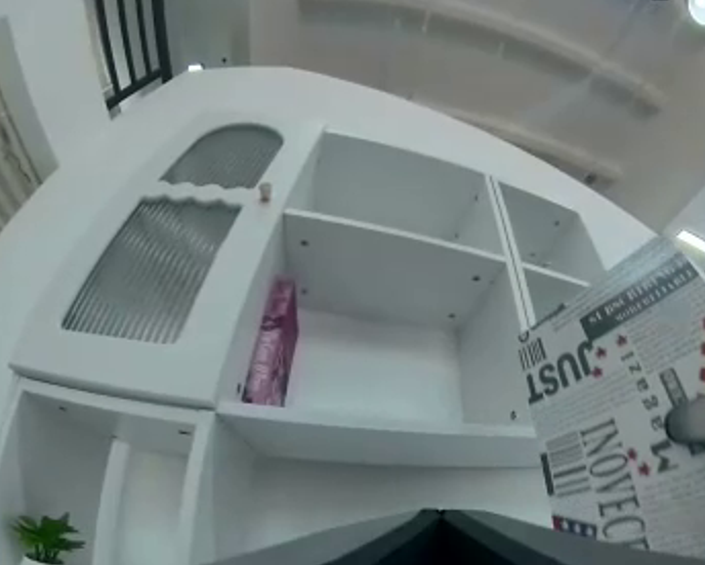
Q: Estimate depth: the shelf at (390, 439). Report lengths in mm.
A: 333 mm
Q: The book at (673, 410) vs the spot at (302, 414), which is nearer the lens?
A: the book at (673, 410)
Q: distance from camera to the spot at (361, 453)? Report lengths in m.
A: 0.409 m
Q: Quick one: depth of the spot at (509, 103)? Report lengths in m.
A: 3.760 m
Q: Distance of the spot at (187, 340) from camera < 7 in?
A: no
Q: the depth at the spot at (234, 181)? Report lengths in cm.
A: 54.5 cm
